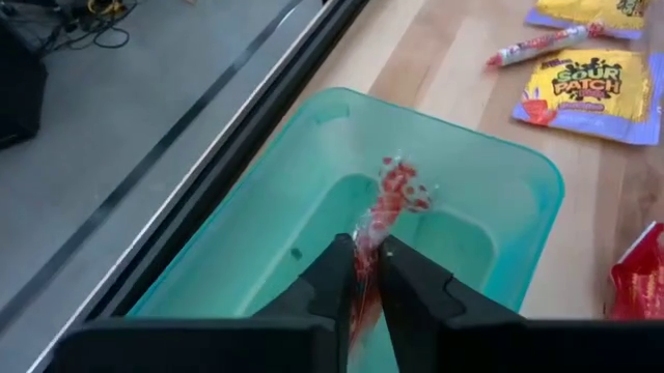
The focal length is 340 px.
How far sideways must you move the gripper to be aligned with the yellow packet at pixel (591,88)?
right: 6.4 inches
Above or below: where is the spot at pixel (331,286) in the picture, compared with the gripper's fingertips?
below
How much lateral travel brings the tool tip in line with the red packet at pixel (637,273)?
right: 5.1 inches
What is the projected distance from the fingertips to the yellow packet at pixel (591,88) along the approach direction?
5.4 inches
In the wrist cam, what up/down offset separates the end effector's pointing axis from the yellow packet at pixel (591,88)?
up: 1.7 inches
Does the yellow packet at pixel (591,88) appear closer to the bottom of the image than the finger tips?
no
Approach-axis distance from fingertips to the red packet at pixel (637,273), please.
1.4 inches
